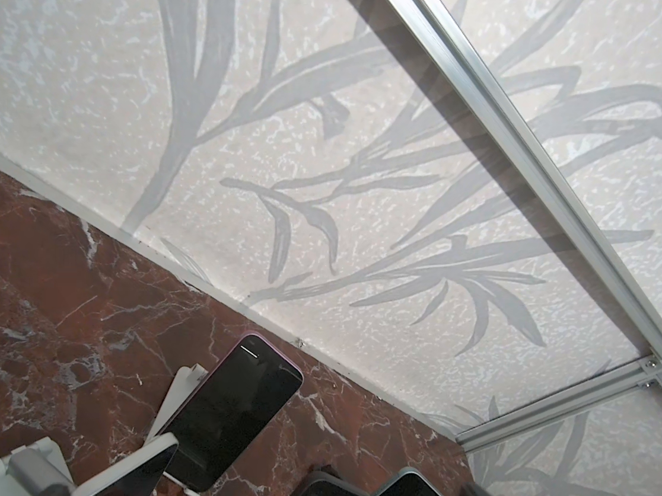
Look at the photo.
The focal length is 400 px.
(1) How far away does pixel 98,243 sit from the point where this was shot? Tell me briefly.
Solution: It's roughly 435 millimeters from the lens.
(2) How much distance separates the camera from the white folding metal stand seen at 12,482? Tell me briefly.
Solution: Approximately 234 millimeters.
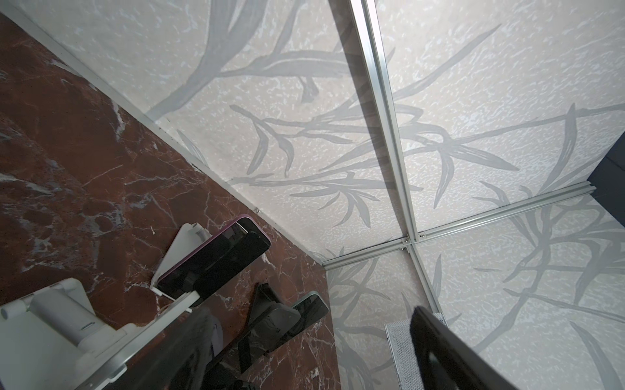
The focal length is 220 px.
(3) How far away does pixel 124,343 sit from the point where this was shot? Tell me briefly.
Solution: It's roughly 180 millimeters from the lens.
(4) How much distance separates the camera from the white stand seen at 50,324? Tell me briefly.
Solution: Approximately 181 millimeters.
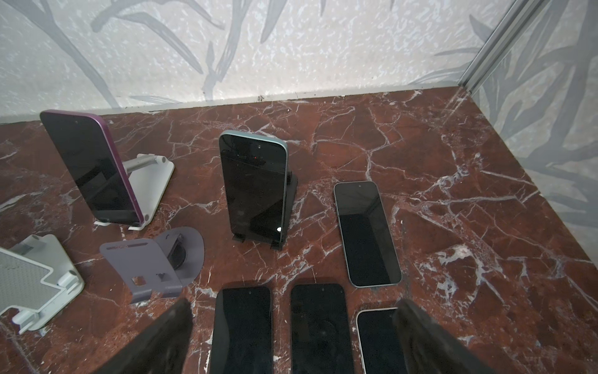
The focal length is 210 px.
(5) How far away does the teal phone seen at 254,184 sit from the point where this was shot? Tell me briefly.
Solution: It's roughly 232 millimeters from the lens.
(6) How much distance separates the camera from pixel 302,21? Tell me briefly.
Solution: Approximately 376 millimeters.
